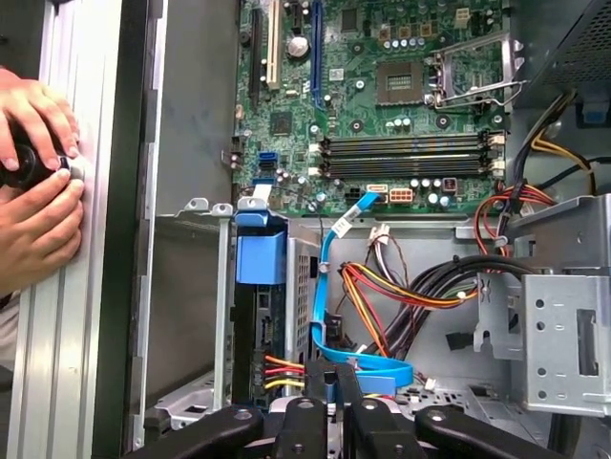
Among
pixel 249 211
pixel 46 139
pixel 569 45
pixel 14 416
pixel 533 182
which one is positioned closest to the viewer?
pixel 249 211

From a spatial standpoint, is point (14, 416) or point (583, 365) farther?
point (14, 416)

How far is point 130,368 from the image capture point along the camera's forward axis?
0.677ft

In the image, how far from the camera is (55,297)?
1.401ft

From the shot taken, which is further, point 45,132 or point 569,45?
point 45,132

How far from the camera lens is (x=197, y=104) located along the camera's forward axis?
313 mm

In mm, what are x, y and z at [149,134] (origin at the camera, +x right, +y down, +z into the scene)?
(-91, -58, 219)

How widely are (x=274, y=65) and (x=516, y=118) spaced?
0.22 meters

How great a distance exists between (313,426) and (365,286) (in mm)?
248

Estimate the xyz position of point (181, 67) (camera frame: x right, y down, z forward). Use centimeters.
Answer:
(-9.6, -13.0, 29.1)

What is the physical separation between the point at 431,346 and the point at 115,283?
0.850ft

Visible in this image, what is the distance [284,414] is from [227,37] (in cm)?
36.0

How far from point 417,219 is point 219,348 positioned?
0.21m

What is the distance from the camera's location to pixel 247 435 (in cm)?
9.9

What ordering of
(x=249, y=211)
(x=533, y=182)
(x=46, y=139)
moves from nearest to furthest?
(x=249, y=211) < (x=533, y=182) < (x=46, y=139)

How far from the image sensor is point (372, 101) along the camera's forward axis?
347 millimetres

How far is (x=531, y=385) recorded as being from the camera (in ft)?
0.56

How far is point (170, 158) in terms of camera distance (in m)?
0.28

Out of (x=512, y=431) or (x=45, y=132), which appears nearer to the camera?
(x=512, y=431)

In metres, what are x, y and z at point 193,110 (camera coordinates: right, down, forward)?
(-0.092, -0.101, 0.307)

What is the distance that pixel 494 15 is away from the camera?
0.33 meters

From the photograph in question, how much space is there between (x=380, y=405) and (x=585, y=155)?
0.31 metres

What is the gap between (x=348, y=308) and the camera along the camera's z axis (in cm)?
34.7
